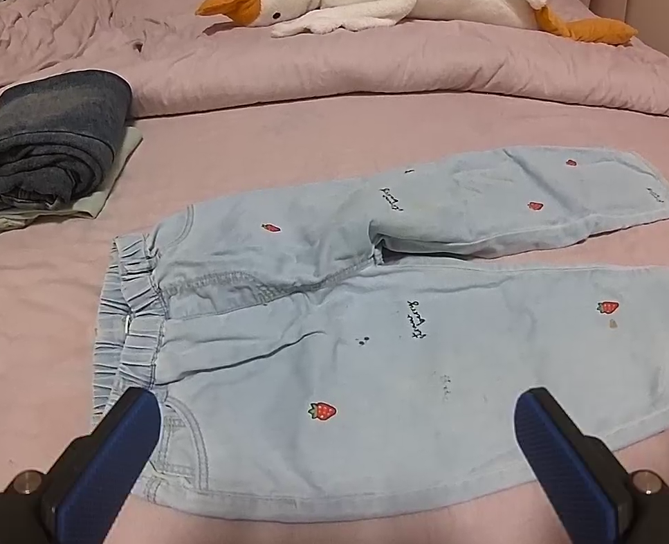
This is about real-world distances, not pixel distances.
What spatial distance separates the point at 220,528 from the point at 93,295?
24.5 centimetres

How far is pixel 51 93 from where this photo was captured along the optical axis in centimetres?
43.3

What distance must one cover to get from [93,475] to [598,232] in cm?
47.3

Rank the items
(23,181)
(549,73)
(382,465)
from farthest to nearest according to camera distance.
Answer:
(549,73) > (23,181) > (382,465)

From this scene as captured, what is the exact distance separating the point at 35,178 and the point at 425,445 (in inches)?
18.33

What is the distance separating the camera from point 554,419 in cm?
9.1

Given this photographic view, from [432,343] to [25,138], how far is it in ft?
1.554

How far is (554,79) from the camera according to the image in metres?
0.585

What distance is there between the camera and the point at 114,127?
459 millimetres

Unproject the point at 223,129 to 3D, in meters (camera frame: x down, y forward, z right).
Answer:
(-0.195, 0.548, -0.154)

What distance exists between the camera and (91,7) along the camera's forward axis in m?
0.809

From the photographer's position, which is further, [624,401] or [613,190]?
[613,190]

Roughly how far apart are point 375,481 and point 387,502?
0.016m

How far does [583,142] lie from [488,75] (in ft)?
0.598

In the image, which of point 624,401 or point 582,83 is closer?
point 624,401

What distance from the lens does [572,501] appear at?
7.3 cm

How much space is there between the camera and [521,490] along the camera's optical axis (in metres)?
0.231

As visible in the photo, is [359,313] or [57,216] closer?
[359,313]

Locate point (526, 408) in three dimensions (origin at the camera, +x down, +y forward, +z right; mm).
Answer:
(38, 104, 53)

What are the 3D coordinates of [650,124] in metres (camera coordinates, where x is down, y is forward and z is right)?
(-0.269, 0.579, 0.574)

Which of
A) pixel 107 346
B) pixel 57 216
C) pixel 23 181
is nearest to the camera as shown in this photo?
pixel 107 346

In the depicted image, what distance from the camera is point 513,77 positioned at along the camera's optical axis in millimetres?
585

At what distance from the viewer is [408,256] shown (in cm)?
36.6
